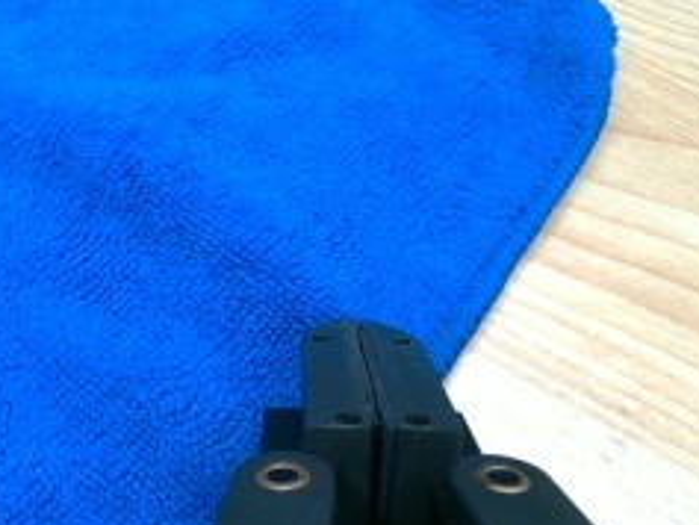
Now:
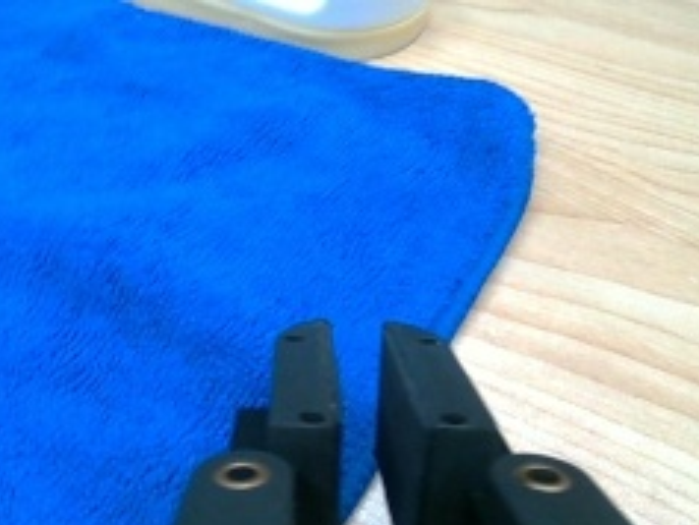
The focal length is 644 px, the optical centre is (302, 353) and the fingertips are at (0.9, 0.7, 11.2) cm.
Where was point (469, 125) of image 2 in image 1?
[543, 33]
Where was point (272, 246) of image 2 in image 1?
[312, 153]
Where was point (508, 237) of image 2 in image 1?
[580, 162]
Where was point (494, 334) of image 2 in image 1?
[563, 262]
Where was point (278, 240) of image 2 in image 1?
[319, 147]
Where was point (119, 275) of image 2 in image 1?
[139, 170]
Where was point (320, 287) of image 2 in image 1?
[364, 204]
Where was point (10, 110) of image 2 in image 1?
out of view
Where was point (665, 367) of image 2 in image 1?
out of view
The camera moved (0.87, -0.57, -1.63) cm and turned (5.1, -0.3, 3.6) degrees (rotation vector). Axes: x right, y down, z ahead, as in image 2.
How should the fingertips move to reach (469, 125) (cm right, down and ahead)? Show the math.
In image 1: (543, 33)
Lens distortion: small
Corrected for the turn = (543, 33) rotated by (-5.1, 0.3, -3.6) degrees = (519, 87)
Parallax in x = 519 − 469 = 50 px
Pixels from centre = 519 − 302 = 217 px
Depth = (focal length × move right − pixels from centre × move ahead) ÷ parallax = (644 × 0.87 − 217 × (-1.63)) ÷ 50 = (560.28 − (-353.71)) ÷ 50 = 913.99 ÷ 50 = 18.3 cm
Right of the camera = (x − centre x) × depth ÷ focal length = (469 − 302) × 18.3 ÷ 644 = 4.7 cm
Down from the camera = (y − centre y) × depth ÷ focal length = (125 − 353) × 18.3 ÷ 644 = -6.5 cm
From the fingertips = (right, down, depth) − fingertips = (4.7, -6.5, 18.3) − (0.9, 0.7, 11.2) = (3.8, -7.2, 7.1) cm
Between the fingers? no
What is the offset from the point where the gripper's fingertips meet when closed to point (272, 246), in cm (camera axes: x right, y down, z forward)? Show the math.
In image 1: (312, 153)
Lens distortion: small
Corrected for the turn = (312, 153) rotated by (-5.1, 0.3, -3.6) degrees = (305, 214)
Parallax in x = 305 − 272 = 33 px
Pixels from centre = 305 − 302 = 3 px
Depth = (focal length × move right − pixels from centre × move ahead) ÷ parallax = (644 × 0.87 − 3 × (-1.63)) ÷ 33 = (560.28 − (-4.89)) ÷ 33 = 565.17 ÷ 33 = 17.1 cm
Right of the camera = (x − centre x) × depth ÷ focal length = (272 − 302) × 17.1 ÷ 644 = -0.8 cm
Down from the camera = (y − centre y) × depth ÷ focal length = (246 − 353) × 17.1 ÷ 644 = -2.8 cm
From the fingertips = (right, down, depth) − fingertips = (-0.8, -2.8, 17.1) − (0.9, 0.7, 11.2) = (-1.7, -3.5, 5.9) cm
Between the fingers? no
